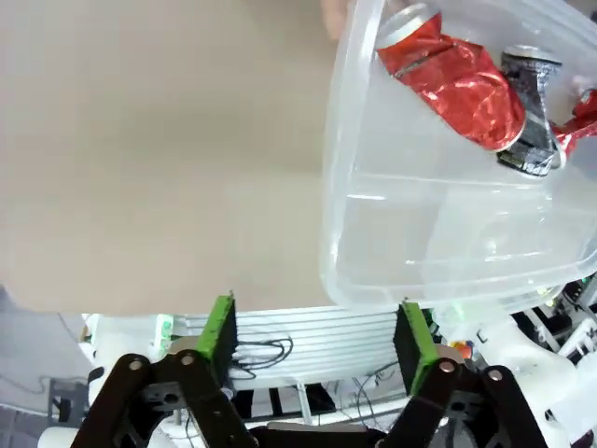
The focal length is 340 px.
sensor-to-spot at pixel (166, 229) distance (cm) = 40.0
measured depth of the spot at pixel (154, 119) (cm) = 32.2
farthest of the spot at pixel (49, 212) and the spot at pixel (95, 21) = spot at pixel (49, 212)
